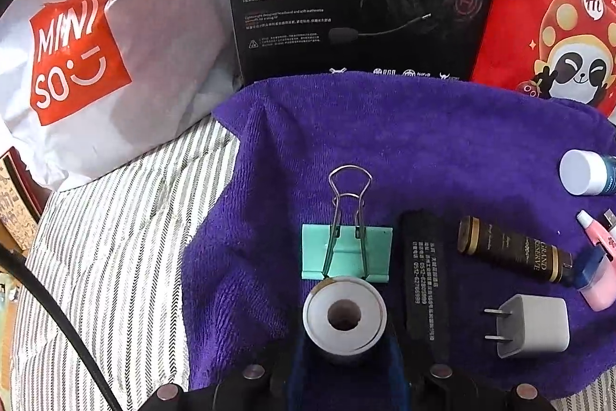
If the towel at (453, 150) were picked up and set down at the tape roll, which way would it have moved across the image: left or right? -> left
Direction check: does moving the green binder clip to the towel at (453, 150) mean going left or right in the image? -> right
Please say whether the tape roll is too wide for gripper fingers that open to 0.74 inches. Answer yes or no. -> yes
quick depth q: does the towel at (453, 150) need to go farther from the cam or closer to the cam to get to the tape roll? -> closer
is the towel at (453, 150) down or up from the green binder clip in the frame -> up
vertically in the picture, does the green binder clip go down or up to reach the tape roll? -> down
